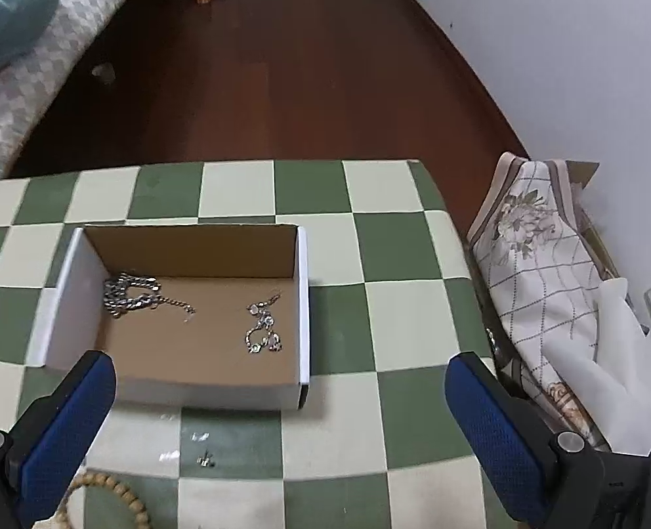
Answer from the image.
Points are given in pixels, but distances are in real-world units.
Prompt: Can you estimate how far the point at <194, 149> is from the point at <255, 360>?
Response: 92.3 centimeters

Prompt: Tell me how far into the scene the point at <396, 373> sits, measured from the camera.
Response: 31.7 centimeters

Prompt: I want the one farther from the camera, the point at <208, 323> or the point at <194, 149>.
Response: the point at <194, 149>

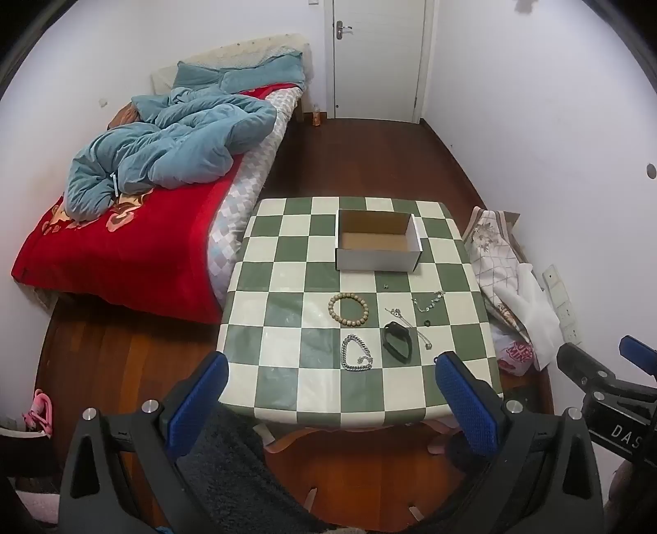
Prompt: Can you estimate how far the point at <173, 141> is from the point at <521, 196>?
Response: 151.3 centimeters

Prompt: Tell me how far into the scene the point at <465, 348> sits, measured from the camera.
Response: 44.5 centimeters

Prompt: I want the one farther from the camera, the point at <214, 345> or the point at <419, 87>.
Response: the point at <419, 87>

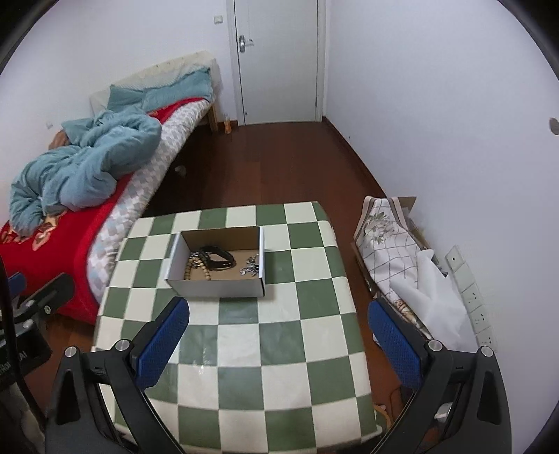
Prompt: Can you estimate how far the point at <253, 265> is from the point at <161, 146>?
Response: 85.2 centimeters

Prompt: Tell me how far into the scene the point at <161, 146> sits, measured from the camera.
Response: 88.9 centimeters

Prompt: I want the one farther from the camera, the point at <208, 221> or the point at <261, 174>.
Response: the point at <261, 174>

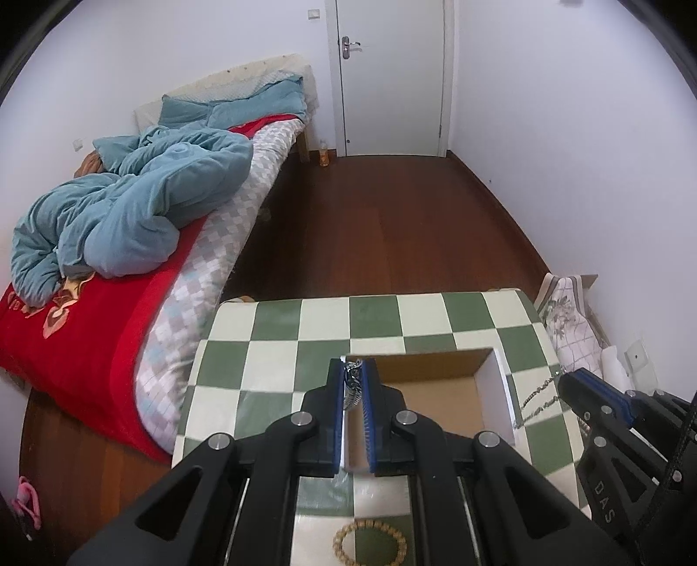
Prompt: Can you estimate how far the point at <542, 304> is from the point at <126, 298>?
Response: 103.6 centimeters

Prompt: Tell me how far into the scene the point at <461, 240> sits, measured from the camera.
Response: 124.8 centimeters

Prompt: I want the one farther from the camera, the point at <192, 146> or the point at <542, 304>.
Response: the point at <542, 304>

